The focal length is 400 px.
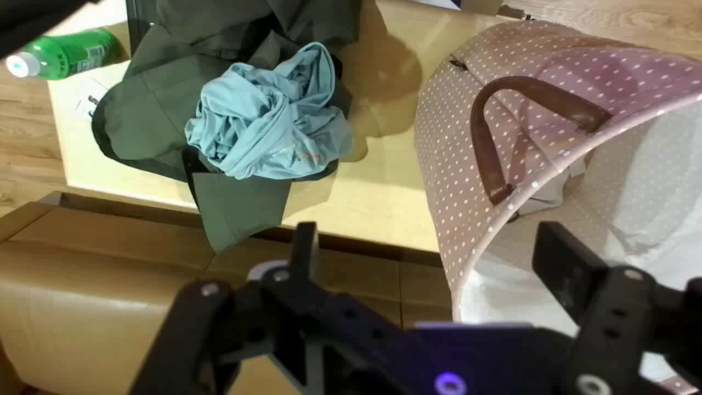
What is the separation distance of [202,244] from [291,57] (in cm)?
88.3

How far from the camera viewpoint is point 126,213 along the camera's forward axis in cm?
149.3

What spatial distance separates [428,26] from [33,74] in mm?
628

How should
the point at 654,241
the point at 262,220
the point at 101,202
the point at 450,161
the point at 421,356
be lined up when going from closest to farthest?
1. the point at 421,356
2. the point at 450,161
3. the point at 654,241
4. the point at 262,220
5. the point at 101,202

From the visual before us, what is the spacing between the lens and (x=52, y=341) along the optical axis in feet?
3.85

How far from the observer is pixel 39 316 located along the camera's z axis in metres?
1.13

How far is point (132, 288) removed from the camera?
1117mm

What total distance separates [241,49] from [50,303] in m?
0.96

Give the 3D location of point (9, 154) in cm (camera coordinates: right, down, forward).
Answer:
(-122.7, -15.7, 143.5)

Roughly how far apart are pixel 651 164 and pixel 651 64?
1.217 feet

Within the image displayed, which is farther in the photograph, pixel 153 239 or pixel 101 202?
pixel 101 202

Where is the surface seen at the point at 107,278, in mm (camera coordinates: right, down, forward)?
(-690, 223, 1129)

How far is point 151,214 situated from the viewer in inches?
58.40

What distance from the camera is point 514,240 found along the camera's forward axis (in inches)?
29.25

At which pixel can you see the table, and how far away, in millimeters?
(384, 203), 879 millimeters

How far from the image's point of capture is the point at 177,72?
61.6 centimetres

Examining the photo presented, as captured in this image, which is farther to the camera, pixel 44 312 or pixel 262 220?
pixel 44 312

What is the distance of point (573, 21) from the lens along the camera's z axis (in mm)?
938
